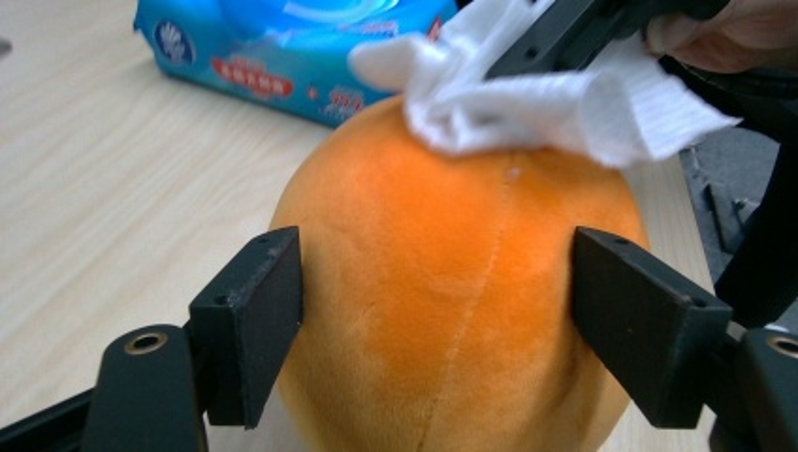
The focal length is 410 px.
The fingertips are 7.3 centimetres off the table.
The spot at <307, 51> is 5.2 centimetres above the table.
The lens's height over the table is 16.1 centimetres.
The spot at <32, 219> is 0.0 centimetres above the table.
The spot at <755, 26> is 10.4 centimetres above the table.
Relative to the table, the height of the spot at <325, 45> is 5.6 centimetres.
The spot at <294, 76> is 3.4 centimetres above the table.
